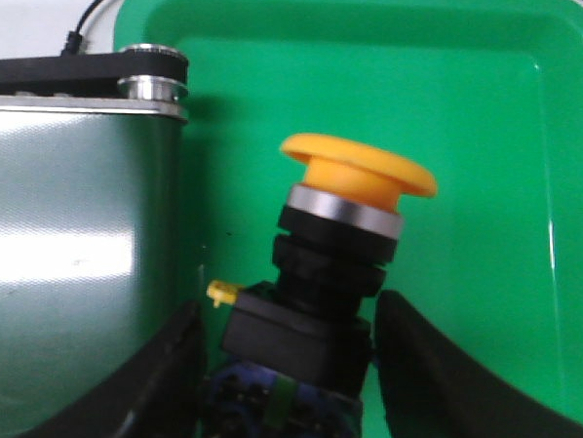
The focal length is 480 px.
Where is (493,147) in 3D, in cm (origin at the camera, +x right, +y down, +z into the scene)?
(11.5, -4.1, 27.2)

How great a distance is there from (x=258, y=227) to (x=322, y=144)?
0.14 m

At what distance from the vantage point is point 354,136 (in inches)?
10.16

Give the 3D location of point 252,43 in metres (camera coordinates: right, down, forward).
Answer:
(-0.021, -0.093, 0.252)

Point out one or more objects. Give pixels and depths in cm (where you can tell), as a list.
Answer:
- button (359, 176): 10.4 cm
- green tray (484, 98): 27.4 cm
- black cable (82, 19)

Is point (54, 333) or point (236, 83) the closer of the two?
point (54, 333)

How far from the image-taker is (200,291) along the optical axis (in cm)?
23.7

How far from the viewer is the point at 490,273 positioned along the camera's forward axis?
26.5cm

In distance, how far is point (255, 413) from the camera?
0.10m

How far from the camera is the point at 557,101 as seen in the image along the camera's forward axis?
270 mm

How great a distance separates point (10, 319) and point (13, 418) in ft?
0.11

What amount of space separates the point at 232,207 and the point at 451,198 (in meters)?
0.12

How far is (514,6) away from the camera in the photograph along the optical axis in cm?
24.8

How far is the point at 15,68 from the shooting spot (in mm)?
183

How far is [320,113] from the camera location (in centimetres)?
25.6

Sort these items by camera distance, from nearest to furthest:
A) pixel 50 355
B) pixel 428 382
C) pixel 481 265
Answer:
pixel 428 382
pixel 50 355
pixel 481 265

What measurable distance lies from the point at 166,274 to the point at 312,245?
108mm

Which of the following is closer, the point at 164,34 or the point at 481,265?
the point at 164,34
